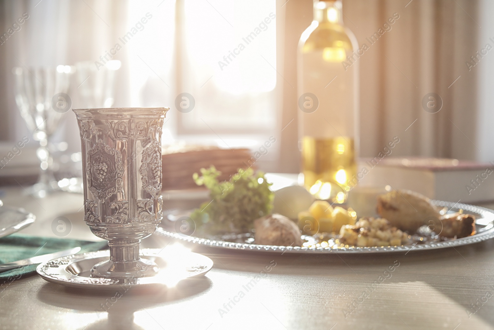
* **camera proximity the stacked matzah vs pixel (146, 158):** Pixel (146, 158)
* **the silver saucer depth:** 24.9 inches
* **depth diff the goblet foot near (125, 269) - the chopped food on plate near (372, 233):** -3.7 inches
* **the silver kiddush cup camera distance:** 23.0 inches
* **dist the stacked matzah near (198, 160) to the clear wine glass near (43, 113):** 9.9 inches
